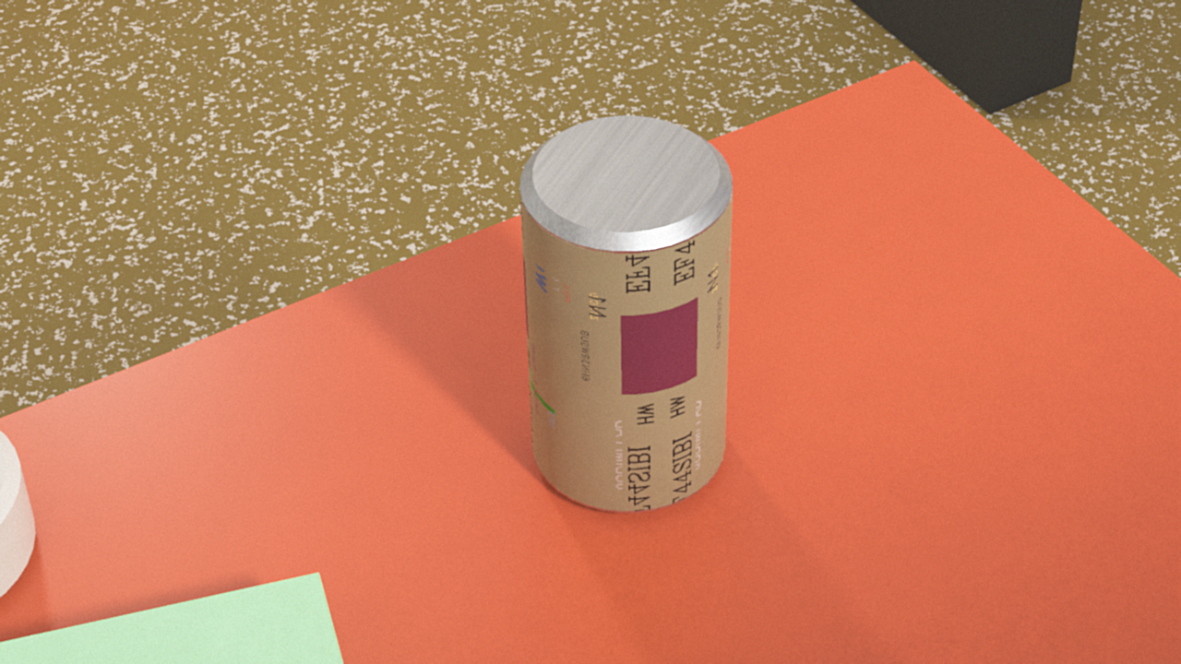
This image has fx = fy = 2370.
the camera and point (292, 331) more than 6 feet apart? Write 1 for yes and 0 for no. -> 0
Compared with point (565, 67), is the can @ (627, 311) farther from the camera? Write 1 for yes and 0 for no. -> 0
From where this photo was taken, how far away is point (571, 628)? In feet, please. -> 2.5 feet
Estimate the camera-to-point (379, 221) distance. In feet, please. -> 7.1 feet
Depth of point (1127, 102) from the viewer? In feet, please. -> 7.4 feet
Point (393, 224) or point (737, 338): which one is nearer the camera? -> point (737, 338)
